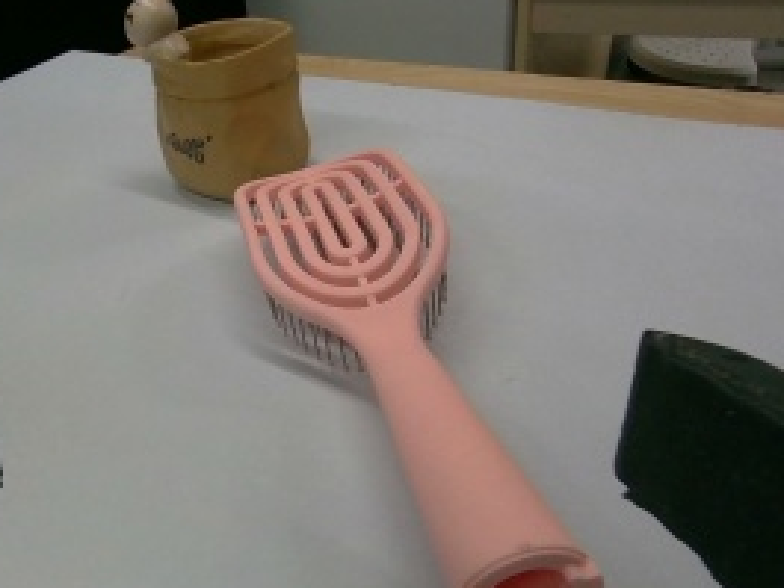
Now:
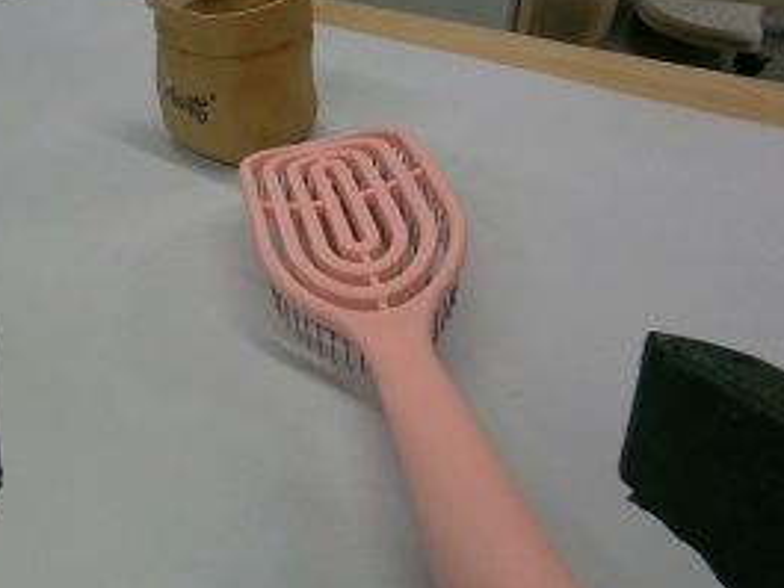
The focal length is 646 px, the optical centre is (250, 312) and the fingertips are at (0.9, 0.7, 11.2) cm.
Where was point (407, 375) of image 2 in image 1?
[397, 361]
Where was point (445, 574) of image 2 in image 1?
[435, 528]
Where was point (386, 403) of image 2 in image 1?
[378, 390]
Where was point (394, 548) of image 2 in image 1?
[396, 526]
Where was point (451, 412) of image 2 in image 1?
[439, 388]
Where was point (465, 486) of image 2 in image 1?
[454, 449]
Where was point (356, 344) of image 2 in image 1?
[348, 339]
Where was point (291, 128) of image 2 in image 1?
[285, 162]
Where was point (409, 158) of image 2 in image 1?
[392, 172]
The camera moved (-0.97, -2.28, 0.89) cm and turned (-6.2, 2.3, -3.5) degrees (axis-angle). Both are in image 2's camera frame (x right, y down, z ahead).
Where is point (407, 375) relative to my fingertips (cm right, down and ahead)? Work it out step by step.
Same point in image 1: (397, 361)
Lens distortion: small
Corrected for the turn = (397, 361) rotated by (6.2, -2.3, 3.5) degrees = (368, 299)
Disparity in y = 299 - 375 = -76 px
Pixels from centre = 299 - 312 = -13 px
Depth = (focal length * move down - pixels from centre * move ahead) / disparity = (646 * (-2.28) - (-13) * 0.89) / (-76) = (-1472.88 - (-11.57)) / (-76) = -1461.31 / (-76) = 19.2 cm
Right of the camera = (x - centre x) * depth / focal length = (407 - 250) * 19.2 / 646 = 4.7 cm
Down from the camera = (y - centre y) * depth / focal length = (375 - 312) * 19.2 / 646 = 1.9 cm
Offset = (right, down, depth) - fingertips = (4.7, 1.9, 19.2) - (0.9, 0.7, 11.2) = (3.8, 1.2, 8.0) cm
Would the fingertips close on that exact spot? no
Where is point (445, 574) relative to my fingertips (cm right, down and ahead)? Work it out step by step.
Same point in image 1: (435, 528)
Lens distortion: small
Corrected for the turn = (435, 528) rotated by (6.2, -2.3, 3.5) degrees = (391, 461)
Disparity in y = 461 - 574 = -113 px
Pixels from centre = 461 - 312 = 149 px
Depth = (focal length * move down - pixels from centre * move ahead) / disparity = (646 * (-2.28) - 149 * 0.89) / (-113) = (-1472.88 - 132.61) / (-113) = -1605.49 / (-113) = 14.2 cm
Right of the camera = (x - centre x) * depth / focal length = (445 - 250) * 14.2 / 646 = 4.3 cm
Down from the camera = (y - centre y) * depth / focal length = (574 - 312) * 14.2 / 646 = 5.8 cm
Offset = (right, down, depth) - fingertips = (4.3, 5.8, 14.2) - (0.9, 0.7, 11.2) = (3.4, 5.1, 3.0) cm
Would the fingertips close on that exact spot? no
